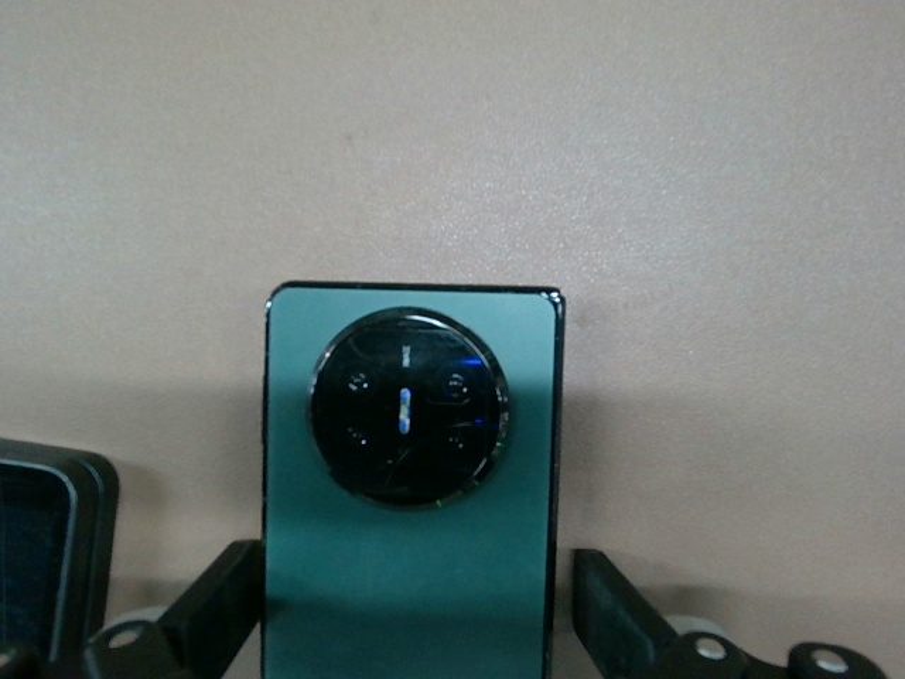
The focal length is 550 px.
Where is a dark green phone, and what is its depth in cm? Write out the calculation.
Position in the image: (409, 495)
Edge pixels: (264, 480), (555, 486)
Span in pixels = sqrt((555 - 264)^2 + (486 - 480)^2) = 291 px
Physical span ≈ 6.8 cm
Depth = focal length * physical span / span in pixels = 550 * 6.8 / 291 = 12.9 cm
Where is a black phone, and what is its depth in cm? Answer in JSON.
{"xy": [43, 545], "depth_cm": 13.2}
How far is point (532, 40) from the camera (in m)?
0.13
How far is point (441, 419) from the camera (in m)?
0.12
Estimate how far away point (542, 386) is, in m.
0.12
